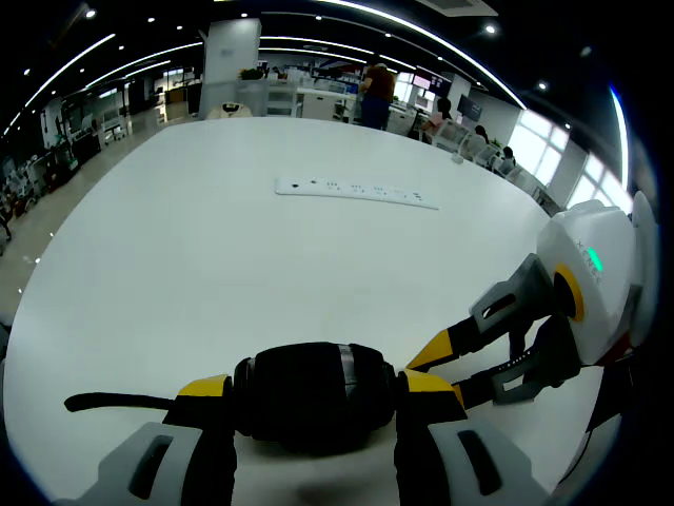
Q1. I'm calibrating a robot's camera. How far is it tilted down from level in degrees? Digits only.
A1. 43

